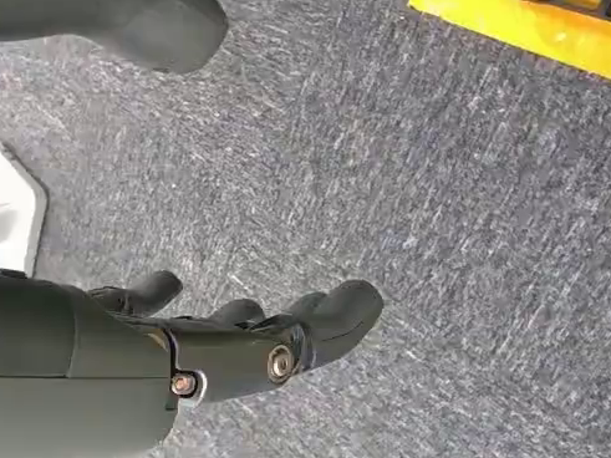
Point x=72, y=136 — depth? ~96.1 cm.
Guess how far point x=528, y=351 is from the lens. ~55.6 cm.
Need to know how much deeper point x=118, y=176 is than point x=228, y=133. ~15.7 cm.
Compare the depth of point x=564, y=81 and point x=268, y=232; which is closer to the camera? Point x=564, y=81.
